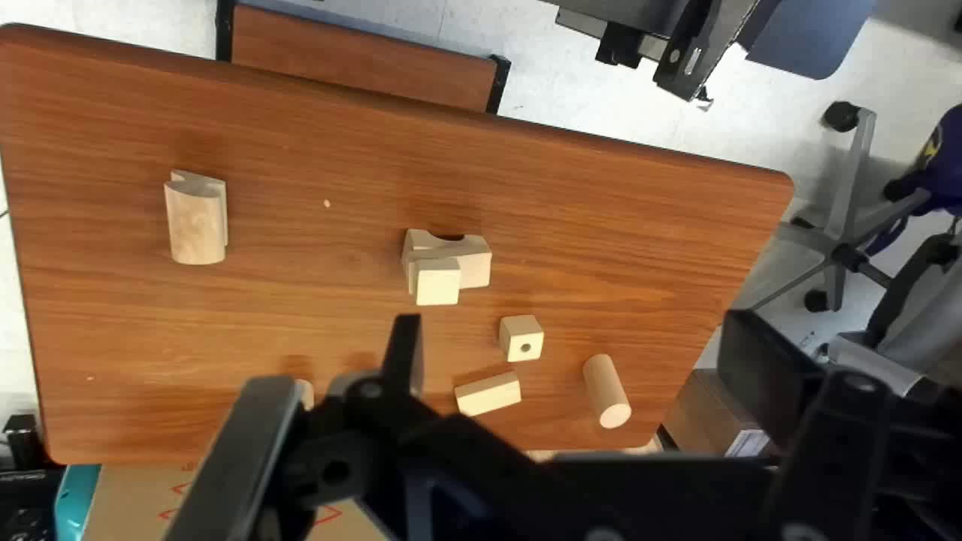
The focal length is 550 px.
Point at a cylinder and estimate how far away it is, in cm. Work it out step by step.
Location: (606, 391)
Edge pixels: (592, 357), (618, 425)
Size in the image = sqrt((618 - 592)^2 + (425 - 357)^2) = 73 px
Actual size: about 6.9 cm
Depth = focal length * actual size / size in the image = 550 * 6.9 / 73 = 52.0 cm
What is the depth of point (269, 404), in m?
0.106
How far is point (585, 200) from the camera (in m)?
0.445
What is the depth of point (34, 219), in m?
0.348
